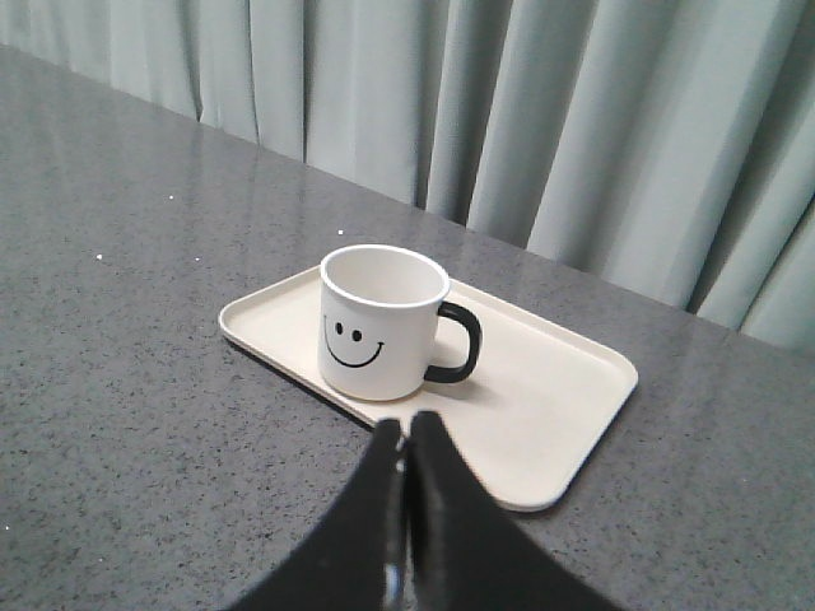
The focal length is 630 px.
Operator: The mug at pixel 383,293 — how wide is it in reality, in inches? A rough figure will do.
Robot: About 4 in
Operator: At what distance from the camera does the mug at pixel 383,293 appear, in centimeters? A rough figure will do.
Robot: About 50 cm
